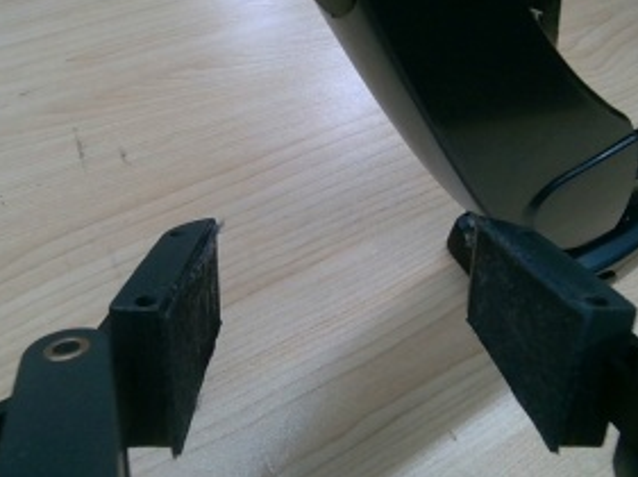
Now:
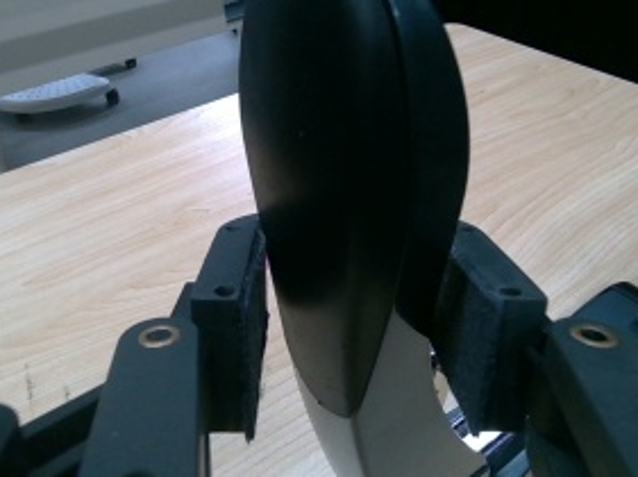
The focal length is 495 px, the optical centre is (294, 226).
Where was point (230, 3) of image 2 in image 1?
out of view
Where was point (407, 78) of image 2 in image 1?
moved
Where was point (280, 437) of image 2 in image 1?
[377, 202]
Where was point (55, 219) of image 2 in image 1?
[98, 7]
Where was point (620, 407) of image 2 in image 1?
on the gripper
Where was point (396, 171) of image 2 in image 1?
moved
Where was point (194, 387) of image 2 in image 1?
on the gripper
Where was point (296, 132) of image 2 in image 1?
moved
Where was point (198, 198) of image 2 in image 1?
out of view
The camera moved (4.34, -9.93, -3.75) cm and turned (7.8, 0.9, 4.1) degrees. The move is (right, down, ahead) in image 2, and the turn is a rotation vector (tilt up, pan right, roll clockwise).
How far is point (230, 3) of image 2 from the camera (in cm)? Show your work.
Same point in image 1: out of view, so can't triangulate
Depth ~ 150.6 cm
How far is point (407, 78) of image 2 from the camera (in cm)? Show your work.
Same point in image 1: it moved, so can't triangulate
Depth ~ 6.6 cm
